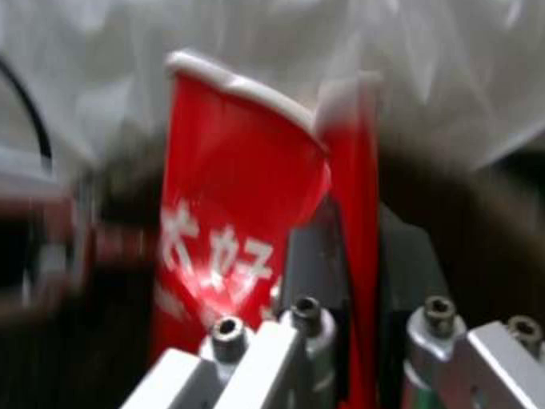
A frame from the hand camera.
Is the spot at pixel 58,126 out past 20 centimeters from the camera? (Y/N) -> Y
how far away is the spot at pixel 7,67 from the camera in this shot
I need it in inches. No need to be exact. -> Approx. 14 inches
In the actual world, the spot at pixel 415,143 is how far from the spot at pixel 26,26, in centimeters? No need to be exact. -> Approx. 36 centimeters
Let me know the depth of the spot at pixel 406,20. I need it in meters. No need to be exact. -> Approx. 0.34 meters
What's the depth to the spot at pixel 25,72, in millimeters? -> Approx. 365 millimeters
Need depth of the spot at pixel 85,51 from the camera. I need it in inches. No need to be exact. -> Approx. 14 inches
